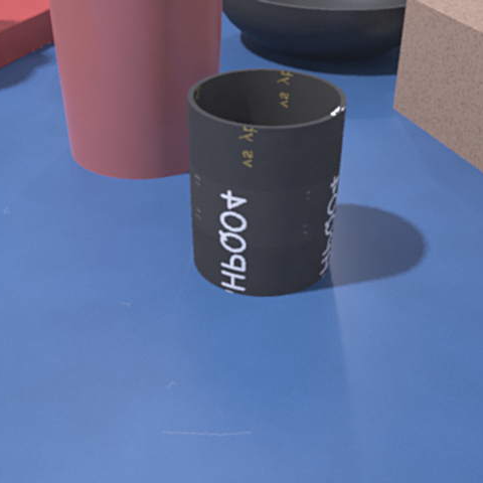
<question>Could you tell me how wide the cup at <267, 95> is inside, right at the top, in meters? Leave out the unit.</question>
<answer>0.046</answer>
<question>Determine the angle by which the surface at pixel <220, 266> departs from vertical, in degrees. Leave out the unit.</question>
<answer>2</answer>
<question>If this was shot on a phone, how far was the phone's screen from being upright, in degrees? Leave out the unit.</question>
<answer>32</answer>
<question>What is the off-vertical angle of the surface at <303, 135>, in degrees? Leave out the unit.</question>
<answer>0</answer>
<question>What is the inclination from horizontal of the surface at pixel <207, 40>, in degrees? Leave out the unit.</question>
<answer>88</answer>
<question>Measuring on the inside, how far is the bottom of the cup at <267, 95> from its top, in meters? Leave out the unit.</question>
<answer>0.058</answer>
